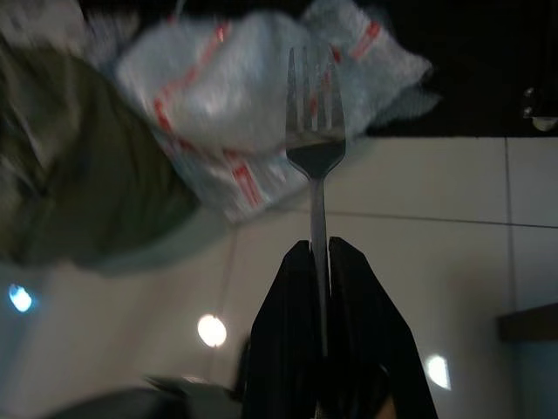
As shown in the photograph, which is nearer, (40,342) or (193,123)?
(193,123)

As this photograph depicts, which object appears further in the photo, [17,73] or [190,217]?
[190,217]

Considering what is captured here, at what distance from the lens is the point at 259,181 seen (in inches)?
30.48

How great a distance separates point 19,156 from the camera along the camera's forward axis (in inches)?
23.52

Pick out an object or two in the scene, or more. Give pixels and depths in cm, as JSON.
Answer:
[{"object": "fork", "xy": [316, 131], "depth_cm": 13.4}]

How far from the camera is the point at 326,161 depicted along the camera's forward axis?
0.123 meters

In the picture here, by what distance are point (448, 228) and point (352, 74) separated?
0.388m

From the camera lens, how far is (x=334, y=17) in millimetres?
881

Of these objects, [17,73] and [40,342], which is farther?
[40,342]

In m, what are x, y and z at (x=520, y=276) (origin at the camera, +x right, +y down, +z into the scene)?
(0.450, 0.132, 0.652)

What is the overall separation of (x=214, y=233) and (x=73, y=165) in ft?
1.127

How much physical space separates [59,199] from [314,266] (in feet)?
2.185

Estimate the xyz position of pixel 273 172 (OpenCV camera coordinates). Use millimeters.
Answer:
(-10, -72, 785)

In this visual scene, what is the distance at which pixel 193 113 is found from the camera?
644mm

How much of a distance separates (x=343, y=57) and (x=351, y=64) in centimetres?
3.2

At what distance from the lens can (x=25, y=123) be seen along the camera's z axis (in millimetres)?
588

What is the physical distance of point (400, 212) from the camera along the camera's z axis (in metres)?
0.749

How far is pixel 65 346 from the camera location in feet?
2.858
